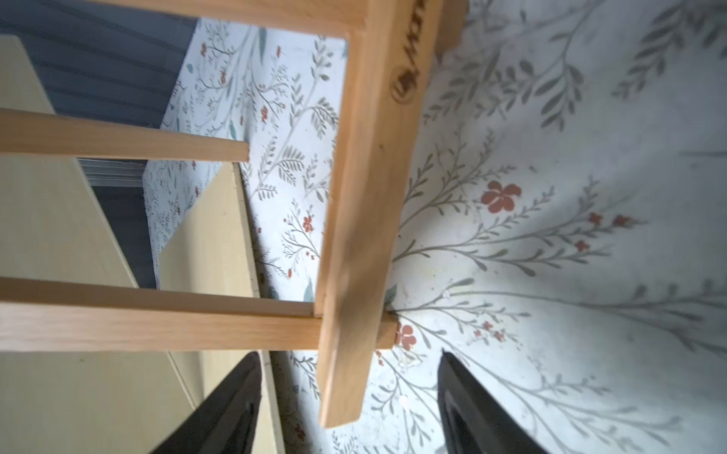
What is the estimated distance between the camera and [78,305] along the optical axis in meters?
0.094

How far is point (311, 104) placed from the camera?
0.642ft

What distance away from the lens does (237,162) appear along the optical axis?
28.2 cm

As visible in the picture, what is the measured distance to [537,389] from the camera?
10.9 cm

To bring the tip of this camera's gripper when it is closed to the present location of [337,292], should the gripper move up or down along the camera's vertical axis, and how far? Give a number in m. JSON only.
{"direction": "up", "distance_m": 0.026}

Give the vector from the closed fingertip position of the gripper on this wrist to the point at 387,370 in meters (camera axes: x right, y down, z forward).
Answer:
(0.022, 0.037, 0.067)

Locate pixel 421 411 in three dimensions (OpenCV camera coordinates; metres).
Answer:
(0.040, 0.102, 0.148)

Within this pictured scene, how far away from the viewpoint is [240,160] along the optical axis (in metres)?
0.263

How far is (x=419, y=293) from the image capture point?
144mm

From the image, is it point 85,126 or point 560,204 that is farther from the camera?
point 85,126

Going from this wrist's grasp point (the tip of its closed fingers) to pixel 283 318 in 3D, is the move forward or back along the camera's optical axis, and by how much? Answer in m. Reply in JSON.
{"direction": "forward", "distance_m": 0.024}

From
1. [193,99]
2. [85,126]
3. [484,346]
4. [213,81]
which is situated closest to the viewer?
[484,346]

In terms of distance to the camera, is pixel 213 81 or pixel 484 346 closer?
pixel 484 346

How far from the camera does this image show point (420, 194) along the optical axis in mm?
140

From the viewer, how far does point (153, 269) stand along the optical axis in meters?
0.657

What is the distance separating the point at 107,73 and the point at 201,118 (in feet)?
0.745

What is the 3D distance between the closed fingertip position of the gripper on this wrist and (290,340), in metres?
0.042

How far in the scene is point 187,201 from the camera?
0.415 meters

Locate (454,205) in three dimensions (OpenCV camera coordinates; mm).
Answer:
(52, -8, 128)

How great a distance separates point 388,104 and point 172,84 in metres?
0.555

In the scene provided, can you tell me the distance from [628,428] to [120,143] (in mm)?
316

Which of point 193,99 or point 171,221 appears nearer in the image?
point 193,99

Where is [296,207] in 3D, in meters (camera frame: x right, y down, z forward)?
(-0.048, -0.012, 0.217)

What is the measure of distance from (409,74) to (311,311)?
106 mm

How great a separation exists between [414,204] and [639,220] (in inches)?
3.33

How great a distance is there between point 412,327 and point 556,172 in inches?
3.92

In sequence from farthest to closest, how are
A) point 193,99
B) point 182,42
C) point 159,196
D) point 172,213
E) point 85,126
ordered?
1. point 159,196
2. point 172,213
3. point 182,42
4. point 193,99
5. point 85,126
